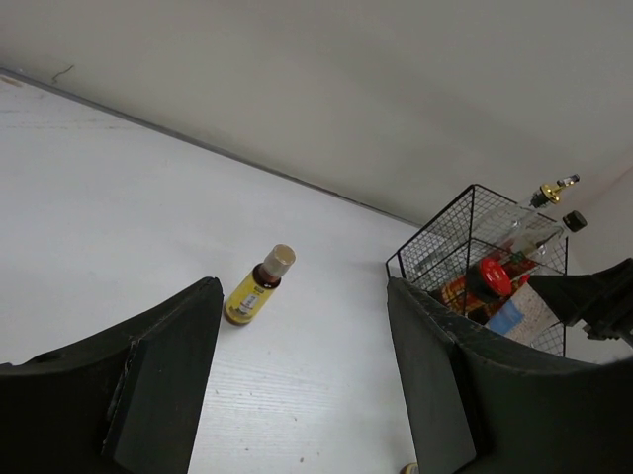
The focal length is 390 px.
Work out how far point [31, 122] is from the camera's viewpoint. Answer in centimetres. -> Its depth is about 54.3 centimetres.
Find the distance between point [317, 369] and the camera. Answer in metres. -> Around 0.547 metres.
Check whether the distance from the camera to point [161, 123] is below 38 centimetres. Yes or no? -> no
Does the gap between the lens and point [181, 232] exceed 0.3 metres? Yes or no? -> yes
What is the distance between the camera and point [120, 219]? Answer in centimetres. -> It's 52.6 centimetres away.
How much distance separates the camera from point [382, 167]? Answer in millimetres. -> About 789 millimetres from the camera.
